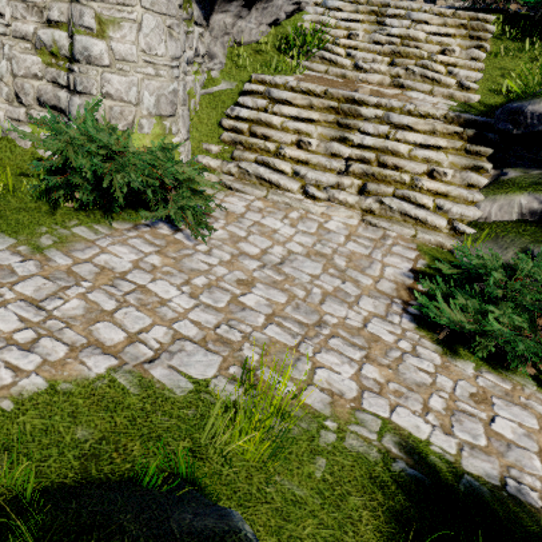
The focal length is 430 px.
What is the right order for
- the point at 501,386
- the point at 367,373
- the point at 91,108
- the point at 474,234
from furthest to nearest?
the point at 474,234 → the point at 91,108 → the point at 501,386 → the point at 367,373

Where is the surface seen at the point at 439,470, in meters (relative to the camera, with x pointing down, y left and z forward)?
(1.61, -1.34, 3.43)

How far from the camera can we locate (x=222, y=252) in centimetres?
574

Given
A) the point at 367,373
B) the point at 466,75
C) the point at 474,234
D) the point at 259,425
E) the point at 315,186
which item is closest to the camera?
the point at 259,425

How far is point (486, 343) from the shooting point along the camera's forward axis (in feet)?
16.0

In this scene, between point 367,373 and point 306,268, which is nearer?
point 367,373

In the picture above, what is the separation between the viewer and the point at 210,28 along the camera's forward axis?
31.3 feet

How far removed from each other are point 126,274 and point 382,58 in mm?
8862

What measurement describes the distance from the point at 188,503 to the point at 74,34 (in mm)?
6699

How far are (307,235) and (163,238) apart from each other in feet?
7.50

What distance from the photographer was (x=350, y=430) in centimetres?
352

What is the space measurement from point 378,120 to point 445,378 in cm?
582

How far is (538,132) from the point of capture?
25.4 ft

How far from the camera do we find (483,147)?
837 cm

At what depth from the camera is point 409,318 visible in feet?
18.2

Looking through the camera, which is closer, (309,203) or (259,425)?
(259,425)

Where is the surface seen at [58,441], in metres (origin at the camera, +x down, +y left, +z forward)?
(1.16, 1.46, 2.65)

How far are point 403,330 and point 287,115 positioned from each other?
532 centimetres

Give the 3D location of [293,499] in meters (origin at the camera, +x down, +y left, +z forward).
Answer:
(1.55, -0.15, 2.75)

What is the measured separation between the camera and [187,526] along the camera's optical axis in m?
1.86

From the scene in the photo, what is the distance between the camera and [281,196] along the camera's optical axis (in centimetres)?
756

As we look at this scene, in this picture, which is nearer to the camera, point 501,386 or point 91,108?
point 501,386

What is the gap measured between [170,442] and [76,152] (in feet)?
12.9
